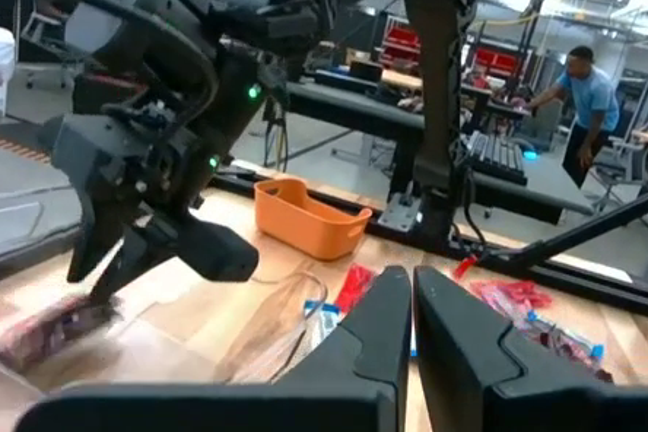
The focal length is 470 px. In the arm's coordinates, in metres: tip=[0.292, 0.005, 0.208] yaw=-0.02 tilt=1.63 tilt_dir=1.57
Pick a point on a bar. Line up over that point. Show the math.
Bar: at (51, 330)
Spot straight below the gripper: below the picture
Error right in the picture ≈ -0.202 m
Error up in the picture ≈ 0.200 m
Picture right, in the arm's axes = (cos(yaw), sin(yaw)) = (cos(-0.02), sin(-0.02)) = (1.000, -0.020)
Picture up, in the arm's axes = (-sin(yaw), cos(yaw)) = (0.020, 1.000)
Move = error right * picture right + error up * picture up = -0.202 * (1.000, -0.020) + 0.200 * (0.020, 1.000) = (-0.198, 0.204) m
Goal = tip + move = (0.292, 0.005) + (-0.198, 0.204) = (0.094, 0.209) m
Distance to move = sqrt((-0.198)^2 + 0.204^2) = 0.284 m
Already lined up (within 0.02 m)? 0.284 >= 0.02, so no
